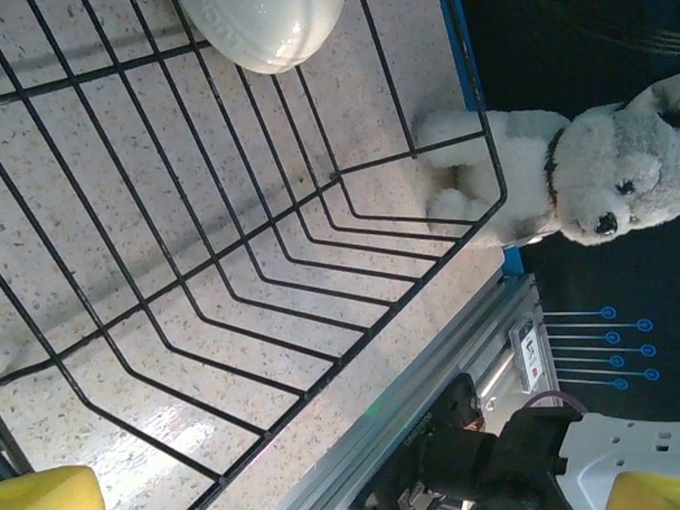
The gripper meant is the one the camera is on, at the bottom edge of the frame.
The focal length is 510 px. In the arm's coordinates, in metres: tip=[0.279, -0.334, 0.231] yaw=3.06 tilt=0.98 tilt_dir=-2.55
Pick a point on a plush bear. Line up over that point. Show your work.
Plush bear: pixel (579, 156)
Where the gripper would land: (6, 404)
Offset right in the picture ≈ 0.340 m
Offset up in the picture ≈ 0.177 m
Picture right, in the arm's axes = (cos(yaw), sin(yaw)) = (cos(3.06), sin(3.06)) = (-0.997, 0.082)
Picture up, in the arm's axes = (-sin(yaw), cos(yaw)) = (-0.082, -0.997)
Move = offset right · picture right + offset up · picture up = 0.340 · (-0.997, 0.082) + 0.177 · (-0.082, -0.997) = (-0.353, -0.149) m
Target = tip + move = (0.279, -0.334) + (-0.353, -0.149) = (-0.074, -0.483) m
Distance to move = √((-0.353)² + (-0.149)²) = 0.383 m
Already lined up (within 0.02 m)? 0.383 ≥ 0.02, so no
